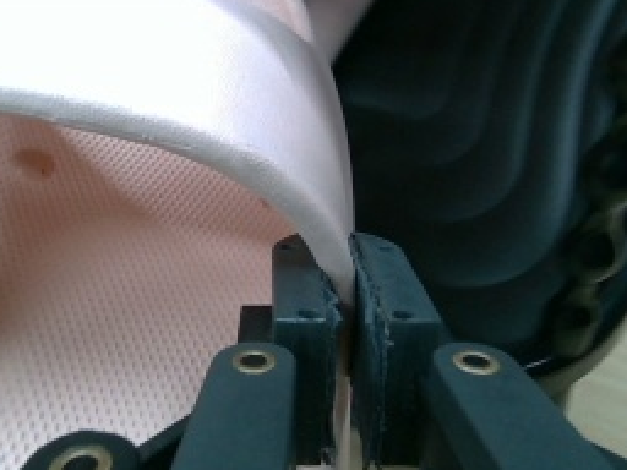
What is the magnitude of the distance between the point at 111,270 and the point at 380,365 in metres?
0.12

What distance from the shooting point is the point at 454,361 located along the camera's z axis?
7.1cm

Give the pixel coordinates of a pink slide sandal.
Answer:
[72, 170]

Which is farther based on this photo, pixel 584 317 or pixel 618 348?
pixel 618 348

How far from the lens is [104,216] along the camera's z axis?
175mm

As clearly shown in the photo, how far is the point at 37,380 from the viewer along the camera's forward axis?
139mm

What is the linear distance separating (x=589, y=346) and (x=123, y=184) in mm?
164

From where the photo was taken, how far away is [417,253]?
0.711 ft

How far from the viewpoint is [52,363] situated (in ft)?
0.47

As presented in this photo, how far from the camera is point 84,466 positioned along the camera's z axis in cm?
5.5

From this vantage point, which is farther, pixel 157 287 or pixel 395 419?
pixel 157 287

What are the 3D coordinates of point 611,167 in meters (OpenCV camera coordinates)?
(0.074, -0.017, 0.137)

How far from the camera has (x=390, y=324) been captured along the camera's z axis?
0.08 meters

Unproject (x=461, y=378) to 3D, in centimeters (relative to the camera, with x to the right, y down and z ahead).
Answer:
(1.8, 1.8, 6.7)

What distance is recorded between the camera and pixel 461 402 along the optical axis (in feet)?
0.21

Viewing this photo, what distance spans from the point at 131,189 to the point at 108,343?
5.5 centimetres

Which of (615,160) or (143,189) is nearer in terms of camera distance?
(615,160)
